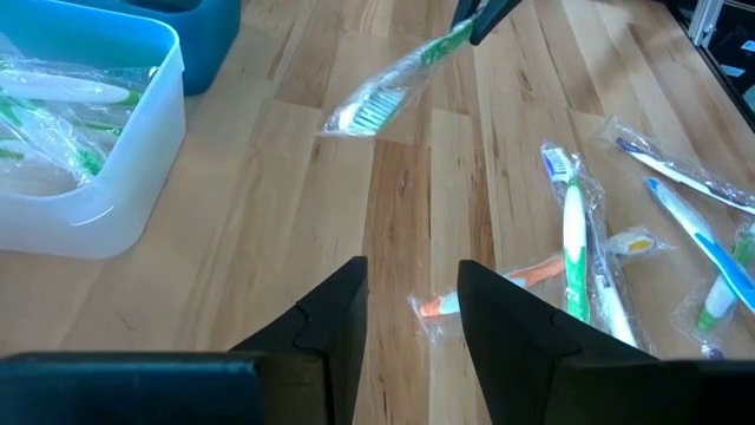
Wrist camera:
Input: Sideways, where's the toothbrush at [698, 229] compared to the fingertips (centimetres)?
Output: right by 23.6 centimetres
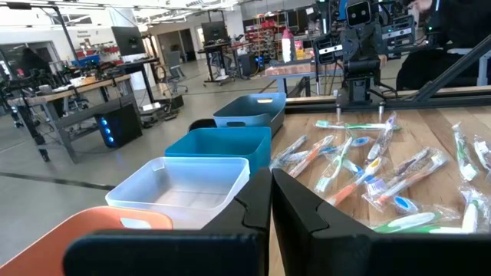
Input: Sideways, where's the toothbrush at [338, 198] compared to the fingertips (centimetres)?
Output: right by 12.3 centimetres
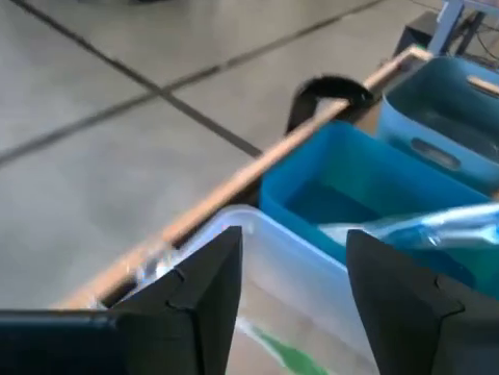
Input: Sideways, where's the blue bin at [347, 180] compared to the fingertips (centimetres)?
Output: right by 7.0 centimetres
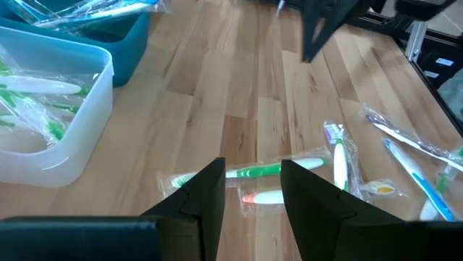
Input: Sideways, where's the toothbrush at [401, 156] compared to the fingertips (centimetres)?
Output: right by 22.3 centimetres
